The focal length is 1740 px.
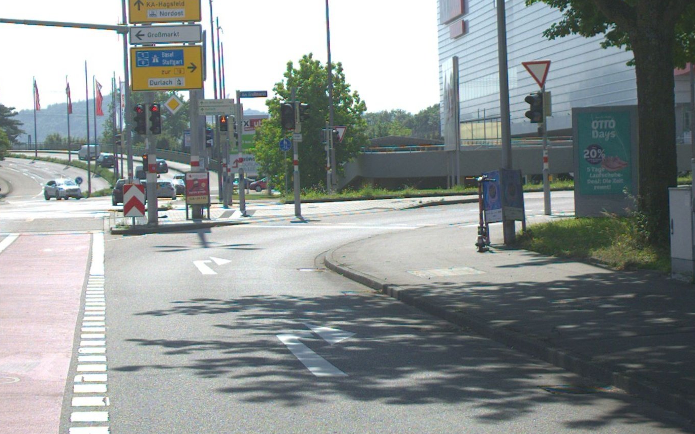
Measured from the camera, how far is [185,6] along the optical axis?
4656 centimetres

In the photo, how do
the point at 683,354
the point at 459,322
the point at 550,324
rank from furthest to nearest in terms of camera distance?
the point at 459,322 > the point at 550,324 > the point at 683,354

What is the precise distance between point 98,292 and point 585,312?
7.40 m

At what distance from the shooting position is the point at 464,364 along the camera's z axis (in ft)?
45.5

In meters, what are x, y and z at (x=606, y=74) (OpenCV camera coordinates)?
(6.41, -3.51, 43.15)

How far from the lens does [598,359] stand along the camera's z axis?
1332cm

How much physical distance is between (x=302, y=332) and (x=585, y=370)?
13.5 ft

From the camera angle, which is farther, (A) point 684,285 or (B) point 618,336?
(A) point 684,285

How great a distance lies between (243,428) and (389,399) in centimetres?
152

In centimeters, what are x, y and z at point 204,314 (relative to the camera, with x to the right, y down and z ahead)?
(-155, 105, 1884)

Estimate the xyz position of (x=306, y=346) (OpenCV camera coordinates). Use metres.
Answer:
(-0.36, 1.13, 15.25)

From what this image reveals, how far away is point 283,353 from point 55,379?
253 centimetres

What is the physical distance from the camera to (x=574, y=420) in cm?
1063

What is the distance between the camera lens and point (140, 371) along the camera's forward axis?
13.3 m

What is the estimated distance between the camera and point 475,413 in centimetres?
1091

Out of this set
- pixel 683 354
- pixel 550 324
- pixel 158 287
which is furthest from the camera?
pixel 158 287

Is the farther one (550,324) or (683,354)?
(550,324)

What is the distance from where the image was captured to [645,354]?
13428 mm

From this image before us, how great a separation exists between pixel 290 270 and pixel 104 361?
509 inches

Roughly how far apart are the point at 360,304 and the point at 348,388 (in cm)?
809

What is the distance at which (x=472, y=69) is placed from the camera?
259ft

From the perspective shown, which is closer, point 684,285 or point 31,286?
point 684,285

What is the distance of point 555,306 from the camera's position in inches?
718
